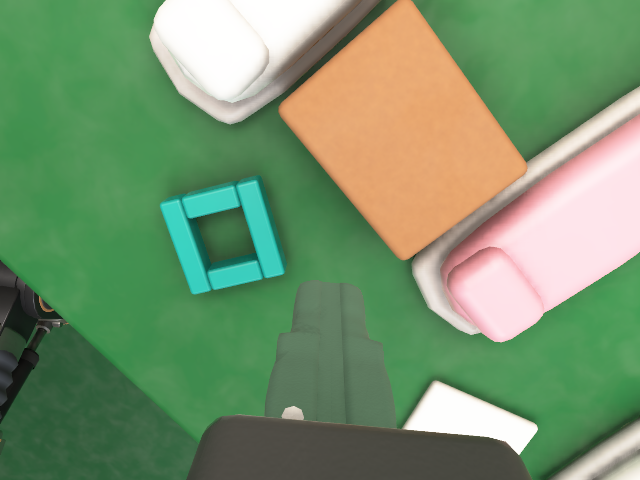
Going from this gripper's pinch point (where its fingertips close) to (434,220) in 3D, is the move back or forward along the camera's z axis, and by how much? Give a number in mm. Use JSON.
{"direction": "forward", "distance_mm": 144}

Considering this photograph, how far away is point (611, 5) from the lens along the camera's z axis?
34.1cm

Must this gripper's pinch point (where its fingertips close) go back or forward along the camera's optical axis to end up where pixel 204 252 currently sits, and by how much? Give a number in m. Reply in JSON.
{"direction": "forward", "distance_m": 0.232}

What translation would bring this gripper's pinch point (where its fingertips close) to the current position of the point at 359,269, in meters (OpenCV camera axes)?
(0.030, 0.003, 0.242)

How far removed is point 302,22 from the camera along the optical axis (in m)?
0.302

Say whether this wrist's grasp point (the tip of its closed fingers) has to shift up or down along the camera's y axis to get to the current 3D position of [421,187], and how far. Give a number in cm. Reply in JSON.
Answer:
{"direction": "up", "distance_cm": 5.5}

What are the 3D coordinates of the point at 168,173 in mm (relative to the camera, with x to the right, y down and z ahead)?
(-121, -53, 389)

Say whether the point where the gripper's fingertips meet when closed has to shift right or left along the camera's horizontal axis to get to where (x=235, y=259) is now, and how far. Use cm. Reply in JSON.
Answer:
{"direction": "left", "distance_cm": 7.2}

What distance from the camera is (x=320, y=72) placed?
0.942 ft

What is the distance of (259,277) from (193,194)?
83 mm

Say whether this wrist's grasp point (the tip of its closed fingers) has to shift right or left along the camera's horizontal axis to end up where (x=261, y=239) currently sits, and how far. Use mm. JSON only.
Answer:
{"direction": "left", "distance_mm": 48}

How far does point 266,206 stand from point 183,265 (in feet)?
0.272

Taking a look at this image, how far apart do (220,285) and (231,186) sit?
0.270ft

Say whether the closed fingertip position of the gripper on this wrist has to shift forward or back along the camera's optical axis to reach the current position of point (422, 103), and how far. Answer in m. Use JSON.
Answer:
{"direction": "forward", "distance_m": 0.122}

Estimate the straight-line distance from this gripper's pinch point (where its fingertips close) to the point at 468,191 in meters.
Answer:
0.172

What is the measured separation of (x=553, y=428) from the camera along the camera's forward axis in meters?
0.453

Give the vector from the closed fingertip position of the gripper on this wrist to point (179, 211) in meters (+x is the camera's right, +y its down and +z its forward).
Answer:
(-0.111, -0.044, 0.208)

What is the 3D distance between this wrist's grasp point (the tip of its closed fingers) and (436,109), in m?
0.171

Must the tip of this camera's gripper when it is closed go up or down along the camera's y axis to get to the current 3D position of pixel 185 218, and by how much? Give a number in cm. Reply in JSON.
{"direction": "up", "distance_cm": 3.9}

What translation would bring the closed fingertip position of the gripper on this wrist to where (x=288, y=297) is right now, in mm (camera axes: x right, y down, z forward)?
(-30, 27, 252)
